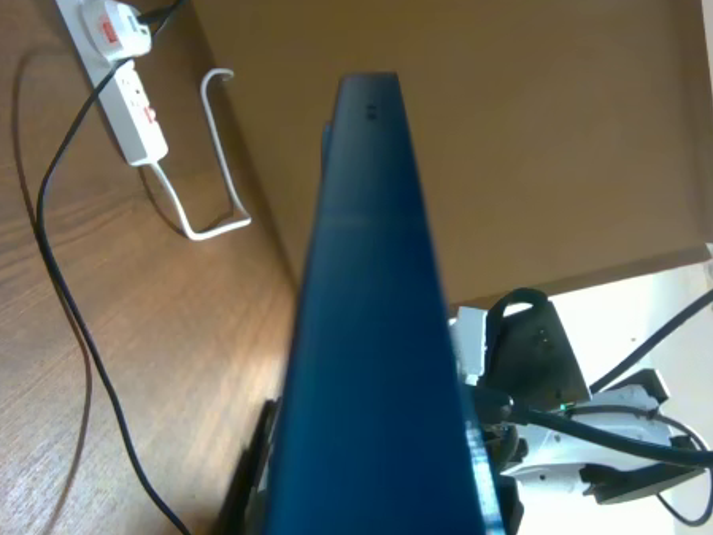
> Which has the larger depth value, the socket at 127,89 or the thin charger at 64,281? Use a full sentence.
Seen from the camera, of the socket at 127,89 and the thin charger at 64,281 the further one is the socket.
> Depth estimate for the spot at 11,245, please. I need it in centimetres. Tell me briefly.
The spot at 11,245 is at a depth of 36.1 cm.
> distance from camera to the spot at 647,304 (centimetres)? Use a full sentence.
In camera coordinates, the spot at 647,304 has a depth of 291.6 cm.
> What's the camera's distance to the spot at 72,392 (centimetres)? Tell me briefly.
The spot at 72,392 sits 37.6 cm from the camera.
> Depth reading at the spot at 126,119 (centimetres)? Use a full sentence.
The spot at 126,119 lies at roughly 52.1 cm from the camera.
